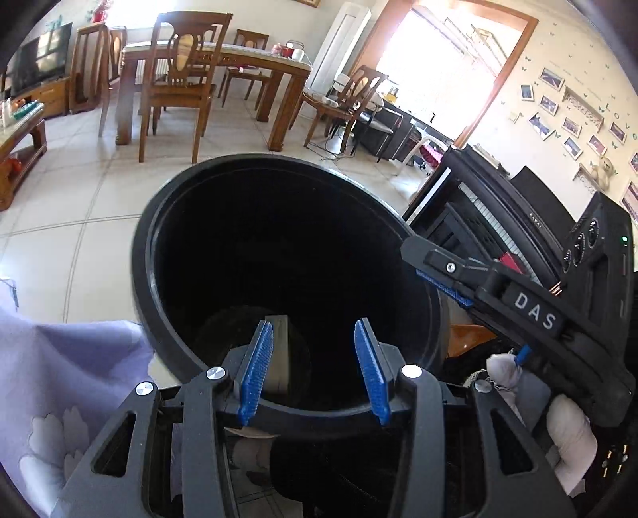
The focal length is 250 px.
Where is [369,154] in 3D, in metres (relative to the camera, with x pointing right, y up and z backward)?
(0.685, 1.362, -2.713)

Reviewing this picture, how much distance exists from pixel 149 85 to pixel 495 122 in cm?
236.0

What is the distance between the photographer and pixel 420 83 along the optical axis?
9.823 ft

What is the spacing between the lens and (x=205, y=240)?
23.9 cm

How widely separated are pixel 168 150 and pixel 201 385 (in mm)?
1855

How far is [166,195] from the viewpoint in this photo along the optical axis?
0.561 ft

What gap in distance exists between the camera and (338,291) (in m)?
0.31

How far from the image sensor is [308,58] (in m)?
2.40

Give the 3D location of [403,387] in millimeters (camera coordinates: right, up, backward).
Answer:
(30, -40, -70)

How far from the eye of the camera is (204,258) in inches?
9.73

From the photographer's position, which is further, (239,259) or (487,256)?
(487,256)

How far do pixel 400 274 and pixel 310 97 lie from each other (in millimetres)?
2399

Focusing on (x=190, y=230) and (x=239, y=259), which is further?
(x=239, y=259)

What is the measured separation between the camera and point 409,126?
248.0cm

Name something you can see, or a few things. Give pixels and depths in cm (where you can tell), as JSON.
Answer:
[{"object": "purple floral cloth", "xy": [52, 378]}, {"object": "milk carton", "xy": [277, 358]}, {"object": "black piano", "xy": [498, 215], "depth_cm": 101.4}, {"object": "round black trash bin", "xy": [143, 255], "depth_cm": 13.3}]

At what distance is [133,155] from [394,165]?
9.337 feet

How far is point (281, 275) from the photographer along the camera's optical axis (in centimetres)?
31.8

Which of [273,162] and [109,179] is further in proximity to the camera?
[109,179]
